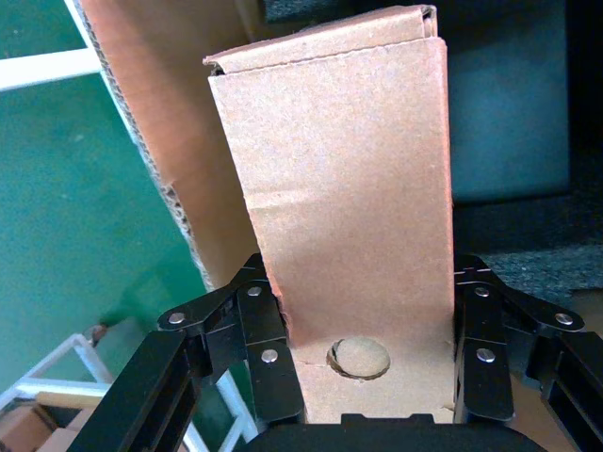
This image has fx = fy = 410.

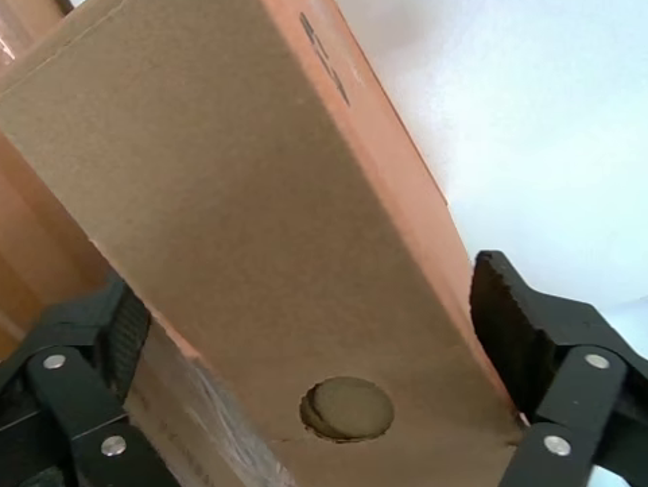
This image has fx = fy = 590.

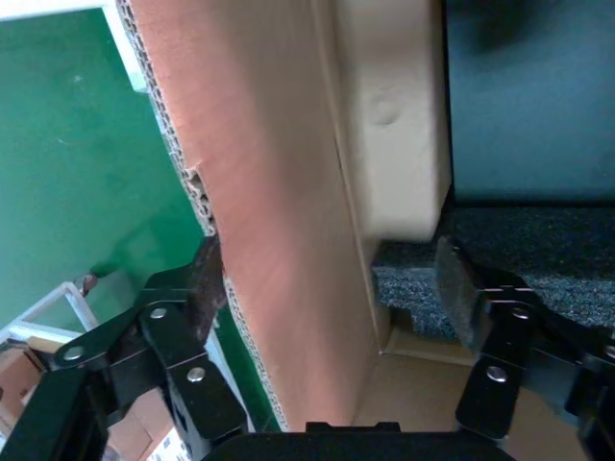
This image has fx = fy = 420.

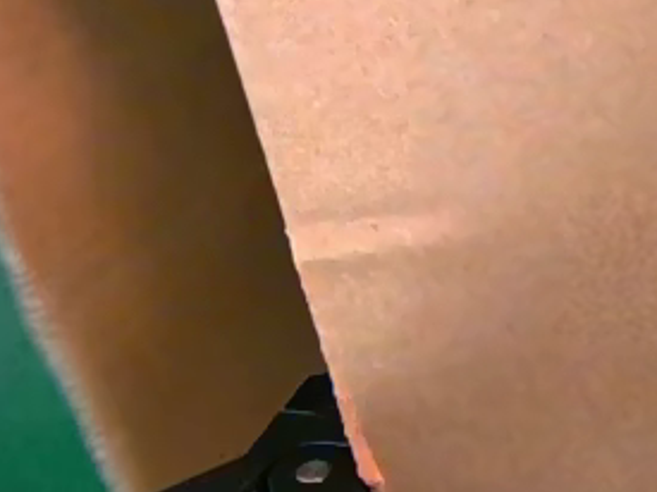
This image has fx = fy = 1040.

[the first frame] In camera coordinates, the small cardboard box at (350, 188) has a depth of 10.9 cm.
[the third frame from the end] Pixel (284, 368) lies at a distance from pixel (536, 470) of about 5.9 cm.
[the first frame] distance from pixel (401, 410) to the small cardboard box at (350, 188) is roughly 8.5 cm
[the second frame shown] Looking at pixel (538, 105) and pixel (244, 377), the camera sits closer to pixel (244, 377).
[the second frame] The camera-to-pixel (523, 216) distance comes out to 38.6 cm.
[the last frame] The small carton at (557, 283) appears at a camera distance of 11.1 cm.
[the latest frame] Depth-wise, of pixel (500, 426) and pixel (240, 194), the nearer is pixel (500, 426).
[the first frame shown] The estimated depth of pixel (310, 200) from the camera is 11.3 cm.
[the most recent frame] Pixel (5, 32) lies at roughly 27.9 cm from the camera.
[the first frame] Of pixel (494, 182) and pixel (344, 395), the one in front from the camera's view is pixel (344, 395).
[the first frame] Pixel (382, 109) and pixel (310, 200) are 3.1 cm apart.
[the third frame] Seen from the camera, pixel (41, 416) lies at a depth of 8.0 cm.
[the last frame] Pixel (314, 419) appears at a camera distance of 14.6 cm.
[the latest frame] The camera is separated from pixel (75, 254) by 29.0 cm.
